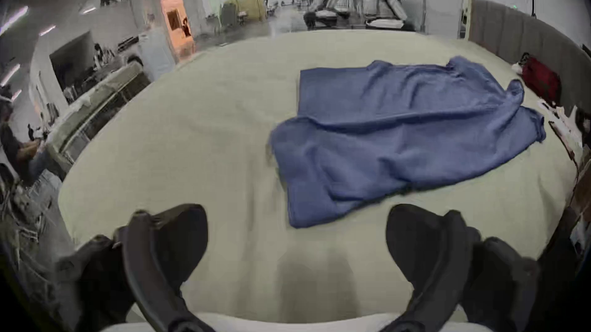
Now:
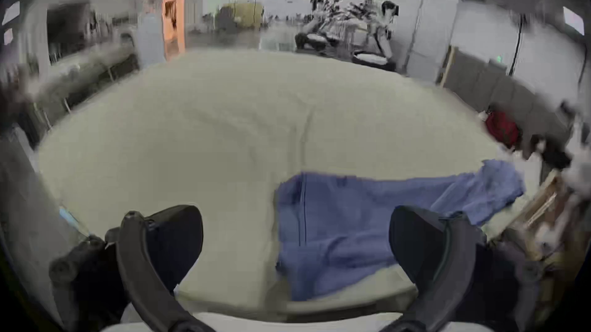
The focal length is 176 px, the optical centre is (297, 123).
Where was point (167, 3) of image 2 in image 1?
[170, 15]
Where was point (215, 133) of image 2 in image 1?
[197, 142]
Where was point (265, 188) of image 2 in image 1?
[244, 210]
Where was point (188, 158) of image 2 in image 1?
[168, 177]
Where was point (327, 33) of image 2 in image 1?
[336, 7]
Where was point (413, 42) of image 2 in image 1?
[426, 0]
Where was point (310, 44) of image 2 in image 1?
[320, 22]
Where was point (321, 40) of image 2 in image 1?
[330, 15]
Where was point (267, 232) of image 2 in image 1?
[242, 271]
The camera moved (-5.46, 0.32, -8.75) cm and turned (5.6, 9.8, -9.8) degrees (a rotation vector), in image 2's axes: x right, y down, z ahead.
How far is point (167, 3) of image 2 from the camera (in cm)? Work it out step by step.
Same point in image 1: (170, 15)
Lens distortion: too large to triangulate
Estimated depth ≈ 460.0 cm
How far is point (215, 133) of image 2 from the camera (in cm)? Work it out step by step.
Same point in image 1: (197, 142)
Lens distortion: too large to triangulate
Estimated depth ≈ 31.3 cm
